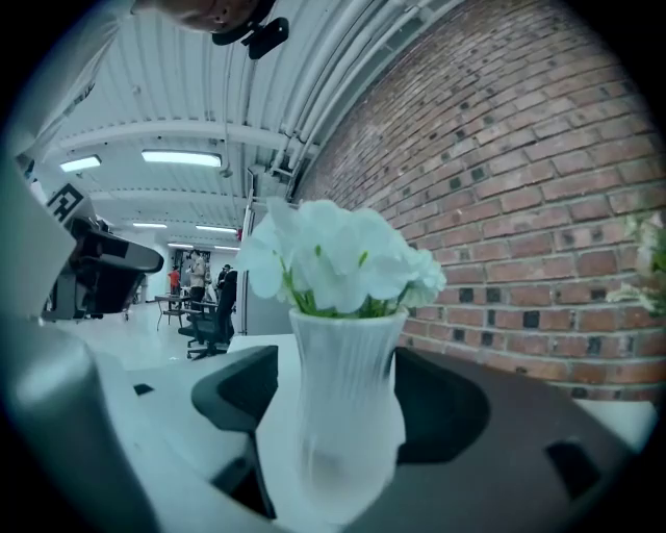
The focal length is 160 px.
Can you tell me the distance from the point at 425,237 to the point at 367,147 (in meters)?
0.703

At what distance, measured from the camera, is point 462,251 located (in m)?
0.380

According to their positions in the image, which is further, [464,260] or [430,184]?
[430,184]

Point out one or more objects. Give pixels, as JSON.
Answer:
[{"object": "ribbed white vase", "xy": [350, 400]}]

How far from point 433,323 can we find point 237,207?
409.6 centimetres

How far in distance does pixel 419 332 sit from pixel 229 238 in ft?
16.805

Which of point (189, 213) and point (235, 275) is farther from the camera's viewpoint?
point (189, 213)

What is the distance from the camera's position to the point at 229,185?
2.527m

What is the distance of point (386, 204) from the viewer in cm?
67.0

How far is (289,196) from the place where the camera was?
2441mm

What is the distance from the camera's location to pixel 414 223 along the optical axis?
53.7 centimetres

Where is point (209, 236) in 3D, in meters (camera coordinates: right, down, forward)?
(-3.756, -0.913, 4.030)

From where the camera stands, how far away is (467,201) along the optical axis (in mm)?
362

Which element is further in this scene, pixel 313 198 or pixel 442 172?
pixel 313 198

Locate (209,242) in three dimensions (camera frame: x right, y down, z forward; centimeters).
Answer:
(-384.1, -77.2, 413.5)

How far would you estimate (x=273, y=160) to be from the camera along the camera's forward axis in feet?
6.702

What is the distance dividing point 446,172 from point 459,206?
0.137 meters

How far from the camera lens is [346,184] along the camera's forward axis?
1.011 metres
